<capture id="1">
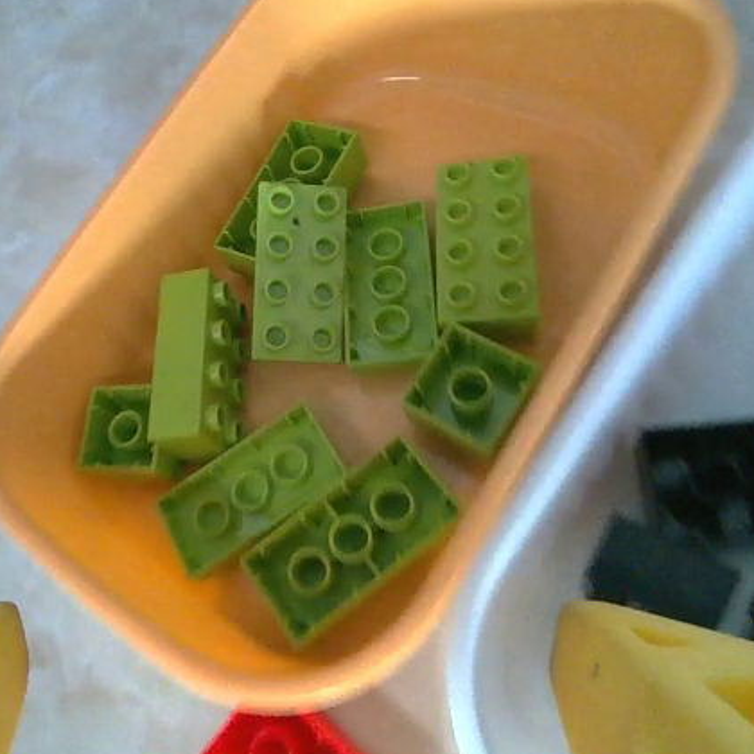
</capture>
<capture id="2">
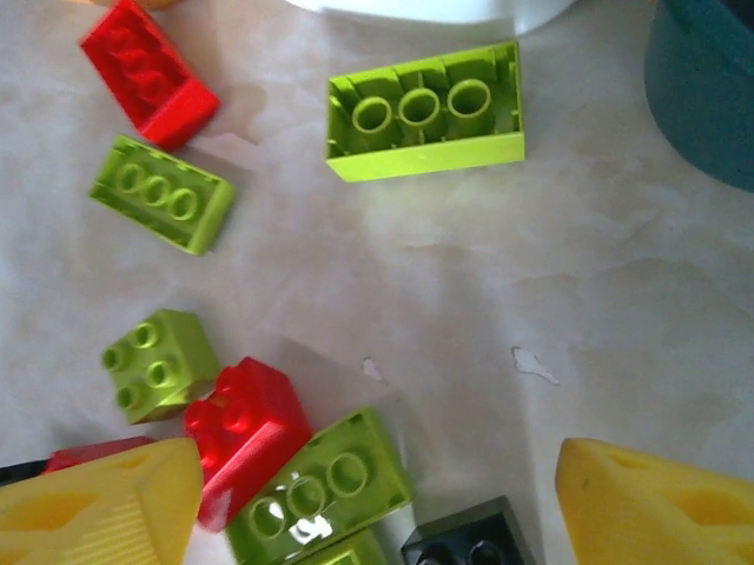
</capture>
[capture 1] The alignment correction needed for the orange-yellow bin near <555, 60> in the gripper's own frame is 9.6 cm to the right and 6.4 cm up.
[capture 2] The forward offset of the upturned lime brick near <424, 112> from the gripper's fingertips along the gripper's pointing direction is 9.6 cm.
